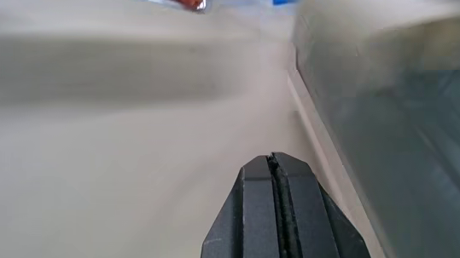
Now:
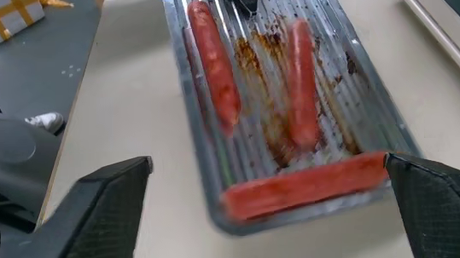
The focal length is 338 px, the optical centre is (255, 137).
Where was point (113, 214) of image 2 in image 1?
on the gripper
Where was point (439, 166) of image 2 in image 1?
on the gripper
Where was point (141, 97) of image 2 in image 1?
out of view
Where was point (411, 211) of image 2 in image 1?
on the gripper
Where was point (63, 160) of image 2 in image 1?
out of view
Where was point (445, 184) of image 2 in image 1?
on the gripper
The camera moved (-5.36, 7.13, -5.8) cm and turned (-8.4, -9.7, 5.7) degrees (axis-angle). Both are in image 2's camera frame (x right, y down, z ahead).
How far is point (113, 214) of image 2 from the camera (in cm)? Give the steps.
Match in image 1: it moves with the camera, so can't triangulate
Estimated depth ≈ 7.2 cm
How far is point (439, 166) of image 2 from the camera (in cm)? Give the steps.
Match in image 1: it moves with the camera, so can't triangulate
Estimated depth ≈ 8.3 cm
